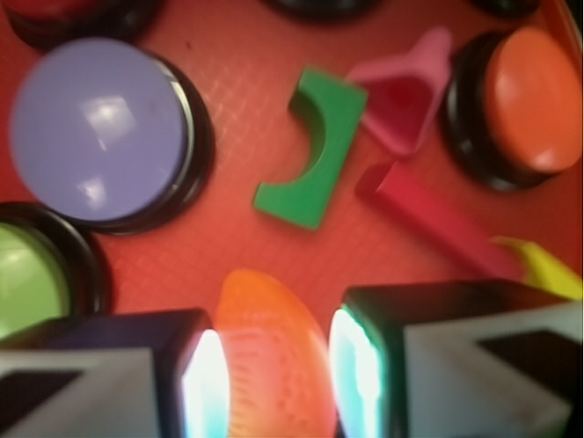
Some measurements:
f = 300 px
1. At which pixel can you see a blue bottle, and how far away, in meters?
I can't spot any blue bottle.
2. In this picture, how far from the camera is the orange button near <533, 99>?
0.129m
